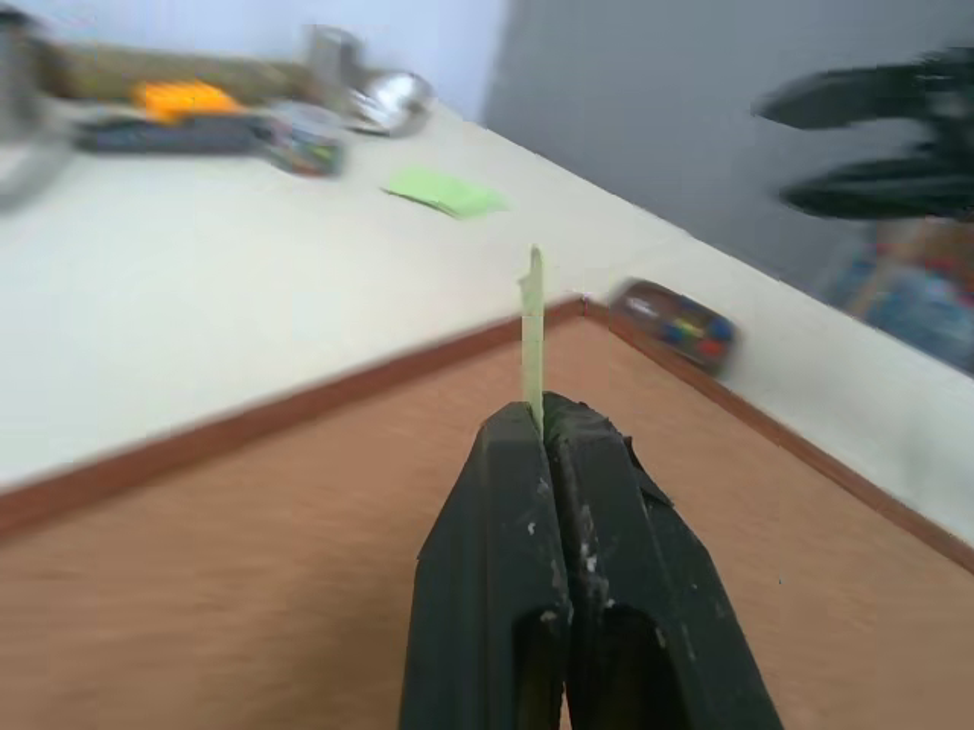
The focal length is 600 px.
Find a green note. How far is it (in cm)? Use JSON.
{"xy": [454, 196], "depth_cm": 52.7}
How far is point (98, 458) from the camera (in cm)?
19.4
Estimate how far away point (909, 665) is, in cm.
22.1
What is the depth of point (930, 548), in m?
0.28
